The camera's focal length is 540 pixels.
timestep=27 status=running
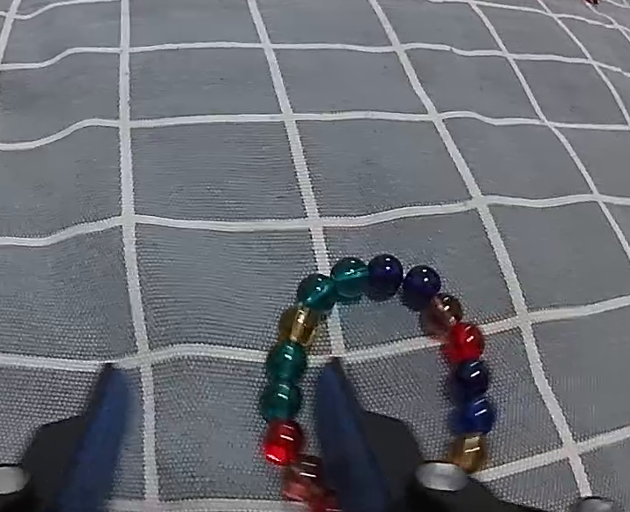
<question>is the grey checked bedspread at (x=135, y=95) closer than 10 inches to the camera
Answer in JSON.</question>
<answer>{"value": true}</answer>
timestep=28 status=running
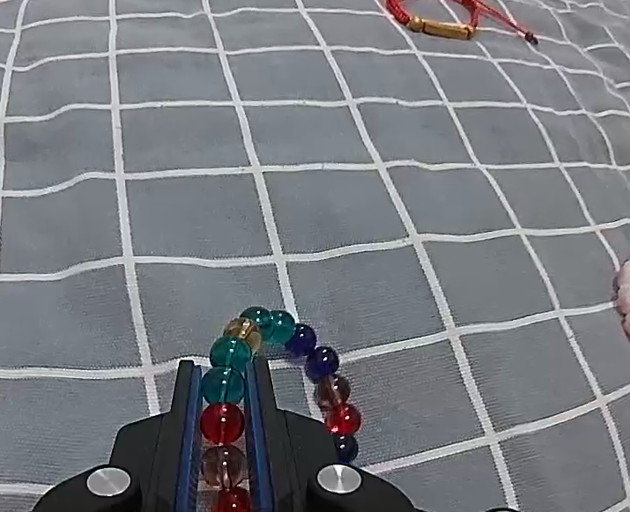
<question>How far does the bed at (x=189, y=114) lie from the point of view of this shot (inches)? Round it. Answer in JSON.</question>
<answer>{"value_in": 8}</answer>
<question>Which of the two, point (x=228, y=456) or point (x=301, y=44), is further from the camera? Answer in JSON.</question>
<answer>{"value": "point (x=301, y=44)"}</answer>
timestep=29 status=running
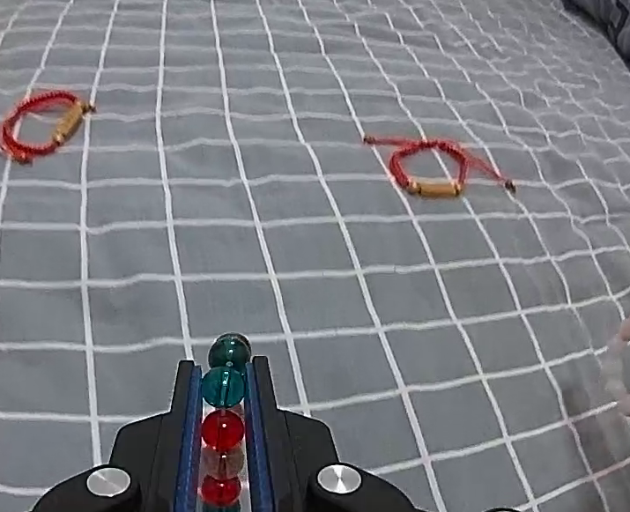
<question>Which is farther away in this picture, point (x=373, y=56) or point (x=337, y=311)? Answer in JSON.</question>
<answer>{"value": "point (x=373, y=56)"}</answer>
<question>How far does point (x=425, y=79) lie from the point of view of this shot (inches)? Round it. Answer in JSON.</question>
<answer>{"value_in": 19}</answer>
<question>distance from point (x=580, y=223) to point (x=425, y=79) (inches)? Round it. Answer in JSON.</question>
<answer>{"value_in": 8}</answer>
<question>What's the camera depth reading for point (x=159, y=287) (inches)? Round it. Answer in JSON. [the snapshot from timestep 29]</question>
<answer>{"value_in": 10}</answer>
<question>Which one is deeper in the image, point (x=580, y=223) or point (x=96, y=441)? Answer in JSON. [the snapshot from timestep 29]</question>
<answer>{"value": "point (x=580, y=223)"}</answer>
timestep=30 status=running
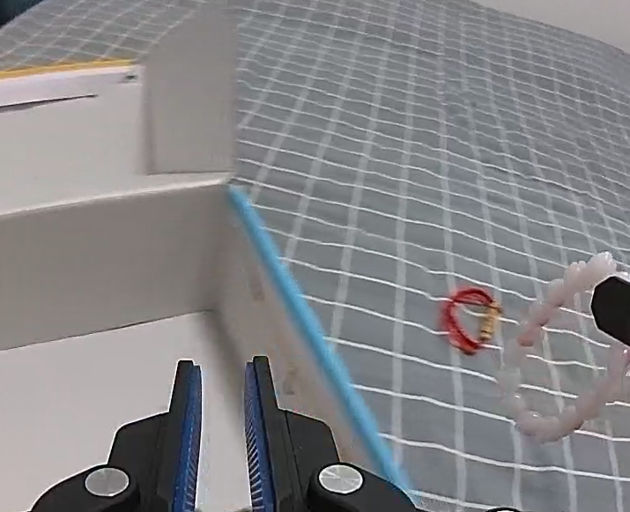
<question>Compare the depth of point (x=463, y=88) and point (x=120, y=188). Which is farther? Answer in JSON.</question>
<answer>{"value": "point (x=463, y=88)"}</answer>
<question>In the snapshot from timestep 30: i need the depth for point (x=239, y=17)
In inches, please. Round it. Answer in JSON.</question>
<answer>{"value_in": 35}</answer>
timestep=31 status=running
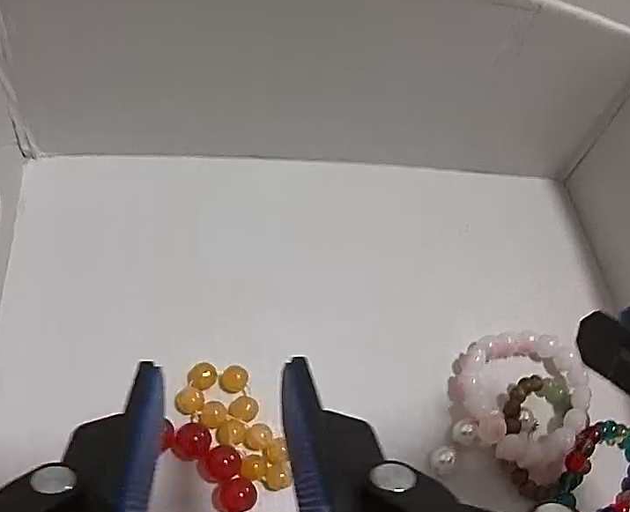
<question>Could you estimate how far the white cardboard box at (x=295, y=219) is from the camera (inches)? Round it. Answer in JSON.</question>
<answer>{"value_in": 10}</answer>
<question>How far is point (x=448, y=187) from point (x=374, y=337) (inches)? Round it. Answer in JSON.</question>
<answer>{"value_in": 4}</answer>
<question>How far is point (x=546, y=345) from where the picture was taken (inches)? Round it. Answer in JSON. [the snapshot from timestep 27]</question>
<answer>{"value_in": 5}</answer>
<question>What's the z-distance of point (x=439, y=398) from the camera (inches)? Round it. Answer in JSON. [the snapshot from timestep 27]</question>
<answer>{"value_in": 5}</answer>
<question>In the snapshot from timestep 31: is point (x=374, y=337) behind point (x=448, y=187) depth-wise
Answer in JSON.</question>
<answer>{"value": false}</answer>
